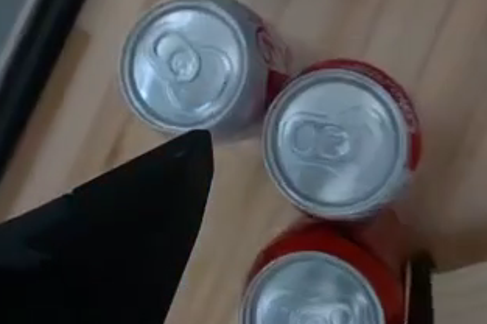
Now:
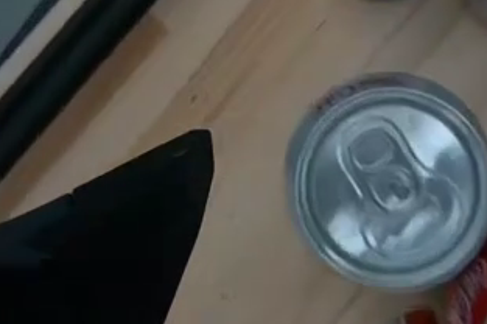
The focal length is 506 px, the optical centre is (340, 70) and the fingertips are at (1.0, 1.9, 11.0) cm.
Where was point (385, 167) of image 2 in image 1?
[174, 52]
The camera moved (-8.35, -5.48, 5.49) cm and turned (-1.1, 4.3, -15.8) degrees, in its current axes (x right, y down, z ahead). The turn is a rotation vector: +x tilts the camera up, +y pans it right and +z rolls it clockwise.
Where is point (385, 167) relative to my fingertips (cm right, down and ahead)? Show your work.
In image 1: (174, 52)
Lens distortion: small
Without the rotation = (174, 52) rotated by (1.1, -4.3, 15.8) degrees = (144, -9)
Disparity in x = 144 - 385 = -241 px
Pixels from centre = 144 - 340 = -196 px
Depth = (focal length * move right - pixels from centre * move ahead) / disparity = (506 * (-8.35) - (-196) * 5.49) / (-241) = (-4225.1 - (-1076.04)) / (-241) = -3149.06 / (-241) = 13.1 cm
Right of the camera = (x - centre x) * depth / focal length = (385 - 340) * 13.1 / 506 = 1.2 cm
Down from the camera = (y - centre y) * depth / focal length = (167 - 70) * 13.1 / 506 = 2.5 cm
From the fingertips = (right, down, depth) - fingertips = (1.2, 2.5, 13.1) - (1.0, 1.9, 11.0) = (0.2, 0.6, 2.1) cm
Would closing now pinch that exact spot? no
